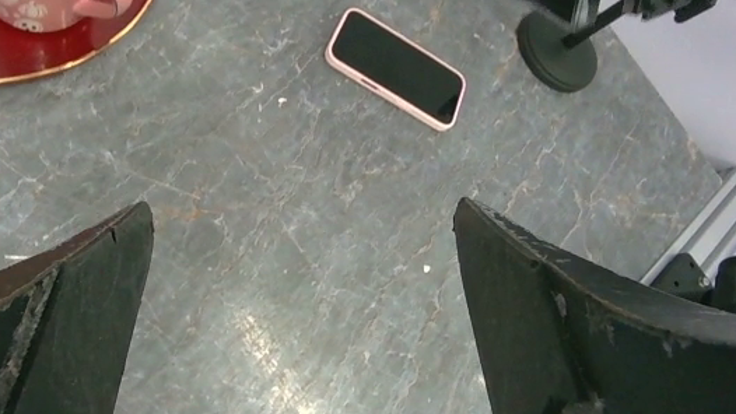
Question: how far is the black stand located at (560, 56) from the phone located at (367, 52) in real life
I need it in metres. Just the number.
Answer: 0.264

Question: The phone, length end to end? I need it in metres. Just the number.
Answer: 0.151

Question: Need depth of the black stand from the camera. I need it in metres. Just the number.
Answer: 0.656

